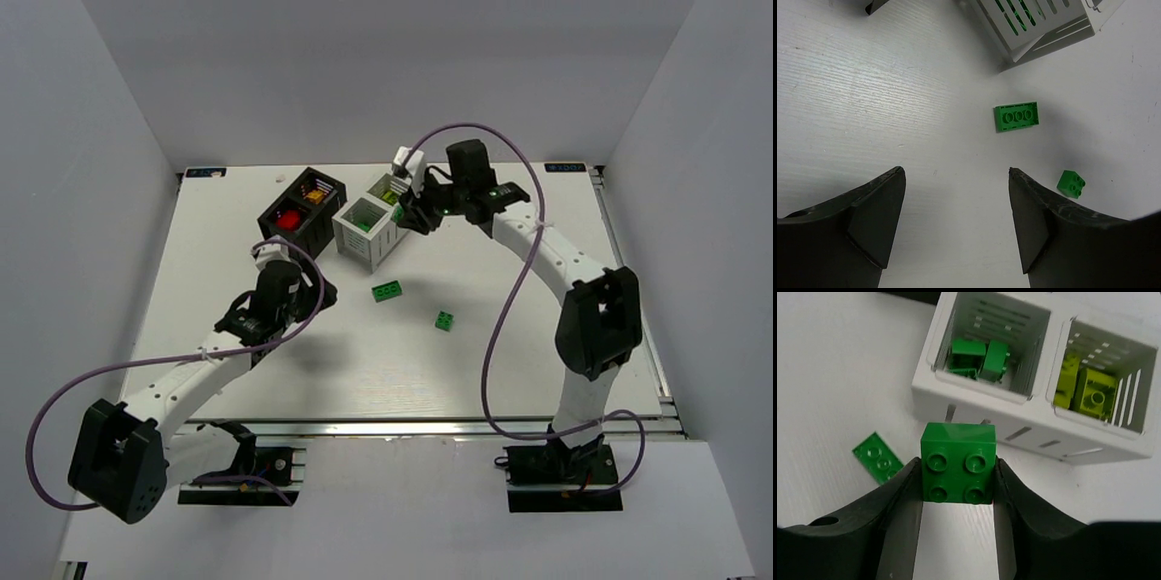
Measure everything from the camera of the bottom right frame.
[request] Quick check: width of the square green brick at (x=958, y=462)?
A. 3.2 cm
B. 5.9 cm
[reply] A
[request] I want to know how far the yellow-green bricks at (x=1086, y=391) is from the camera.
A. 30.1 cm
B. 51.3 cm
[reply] A
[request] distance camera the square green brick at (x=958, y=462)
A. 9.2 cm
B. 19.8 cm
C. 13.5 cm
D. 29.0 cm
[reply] C
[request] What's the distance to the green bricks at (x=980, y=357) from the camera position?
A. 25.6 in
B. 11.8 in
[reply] B
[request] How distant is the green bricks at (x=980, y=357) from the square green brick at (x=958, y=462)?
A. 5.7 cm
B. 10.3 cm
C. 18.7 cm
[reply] C
